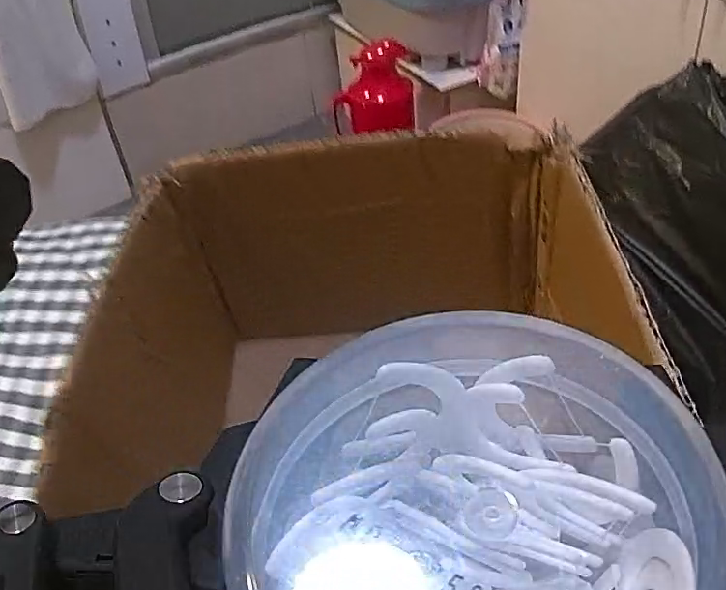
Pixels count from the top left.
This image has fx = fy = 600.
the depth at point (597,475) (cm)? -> About 8.0 centimetres.
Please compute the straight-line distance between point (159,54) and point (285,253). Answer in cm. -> About 110.7 centimetres.
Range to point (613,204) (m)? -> About 0.687 metres.
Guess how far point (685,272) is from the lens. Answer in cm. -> About 62.4 centimetres.
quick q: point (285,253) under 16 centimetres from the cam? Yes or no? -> No.
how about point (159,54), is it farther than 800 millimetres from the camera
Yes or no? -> Yes.
